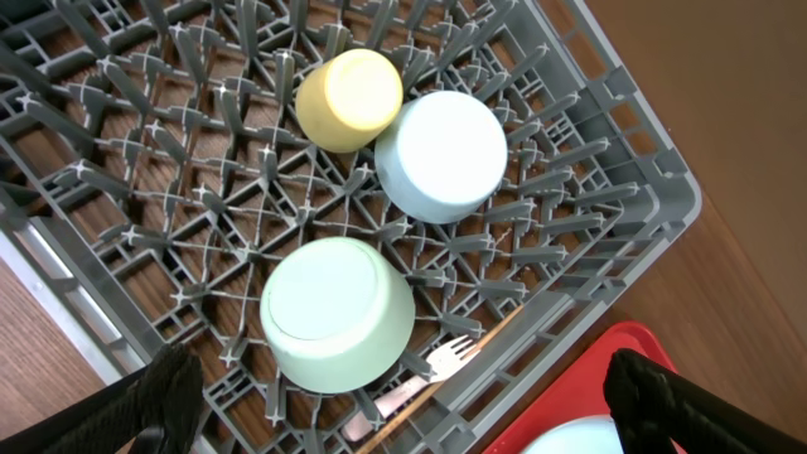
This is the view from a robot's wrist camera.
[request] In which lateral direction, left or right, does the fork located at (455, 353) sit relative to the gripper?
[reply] Right.
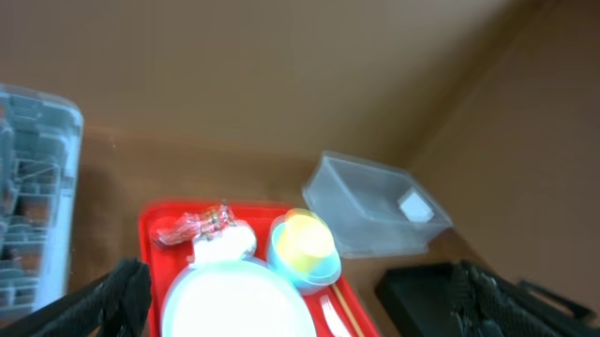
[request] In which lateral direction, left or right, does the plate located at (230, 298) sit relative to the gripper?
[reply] Left.
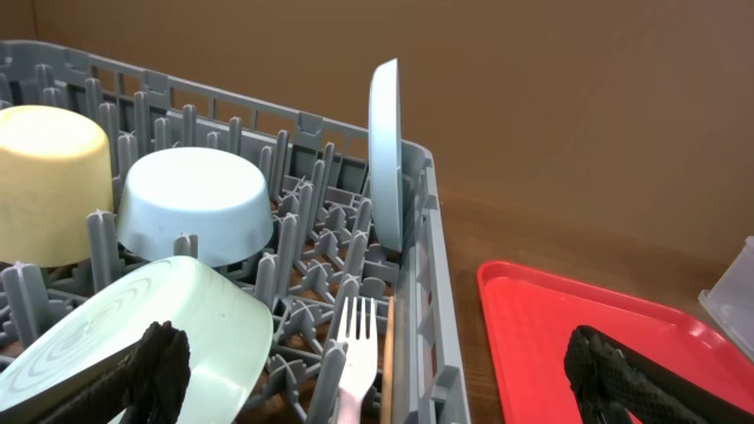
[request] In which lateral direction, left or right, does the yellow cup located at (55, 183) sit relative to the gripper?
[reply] Left.
